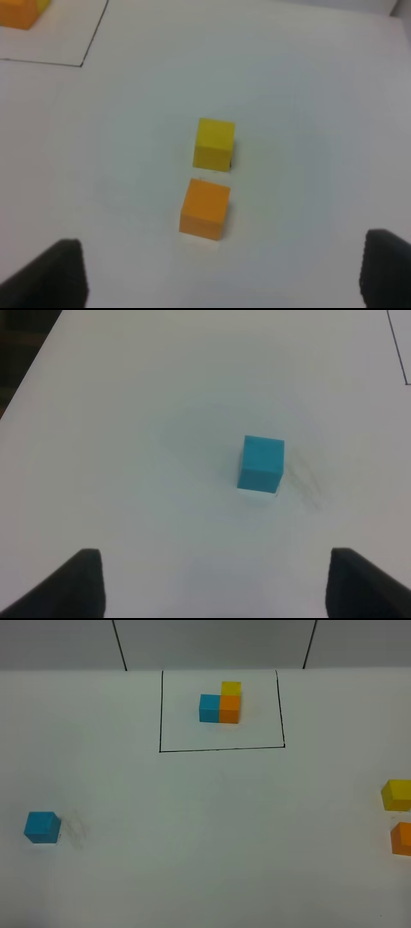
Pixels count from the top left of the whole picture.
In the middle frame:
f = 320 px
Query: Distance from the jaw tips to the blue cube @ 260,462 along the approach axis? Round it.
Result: Approx. 23 cm.
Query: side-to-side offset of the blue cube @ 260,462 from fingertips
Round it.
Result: 6 cm right or so.
